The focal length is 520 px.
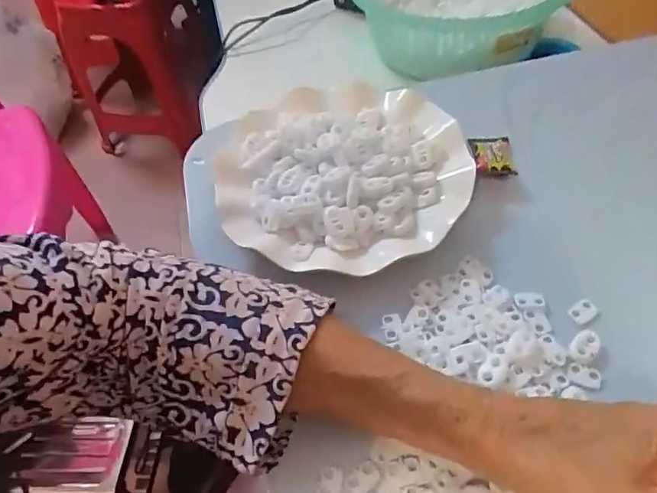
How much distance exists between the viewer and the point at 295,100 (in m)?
0.441

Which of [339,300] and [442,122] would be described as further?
[442,122]

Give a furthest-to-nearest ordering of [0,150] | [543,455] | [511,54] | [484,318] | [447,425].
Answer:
1. [0,150]
2. [511,54]
3. [484,318]
4. [447,425]
5. [543,455]

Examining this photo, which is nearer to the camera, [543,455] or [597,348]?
[543,455]

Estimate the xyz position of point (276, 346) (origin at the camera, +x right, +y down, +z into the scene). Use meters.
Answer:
(-0.026, 0.051, 0.263)

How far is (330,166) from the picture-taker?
37.8 cm

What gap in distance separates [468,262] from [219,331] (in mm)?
170

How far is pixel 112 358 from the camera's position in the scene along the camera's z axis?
0.281m

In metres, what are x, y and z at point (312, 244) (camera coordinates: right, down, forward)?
(-0.011, -0.001, 0.349)

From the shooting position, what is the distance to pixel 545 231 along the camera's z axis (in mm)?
353

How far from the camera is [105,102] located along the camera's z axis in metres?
2.044

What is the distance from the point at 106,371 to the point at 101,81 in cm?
197.6

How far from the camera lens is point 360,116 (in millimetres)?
410

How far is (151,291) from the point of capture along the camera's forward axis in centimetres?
28.2

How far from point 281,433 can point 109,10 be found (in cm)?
144.9

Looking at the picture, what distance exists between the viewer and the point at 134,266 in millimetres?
289

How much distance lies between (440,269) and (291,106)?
20.0cm

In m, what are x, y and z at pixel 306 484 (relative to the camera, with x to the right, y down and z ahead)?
(-0.011, 0.124, 0.270)

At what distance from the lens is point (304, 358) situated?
0.851 ft

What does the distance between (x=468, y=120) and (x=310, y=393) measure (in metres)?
0.276

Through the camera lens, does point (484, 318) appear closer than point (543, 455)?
No

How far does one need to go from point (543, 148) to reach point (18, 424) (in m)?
0.389

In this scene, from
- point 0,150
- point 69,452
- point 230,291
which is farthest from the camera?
point 0,150
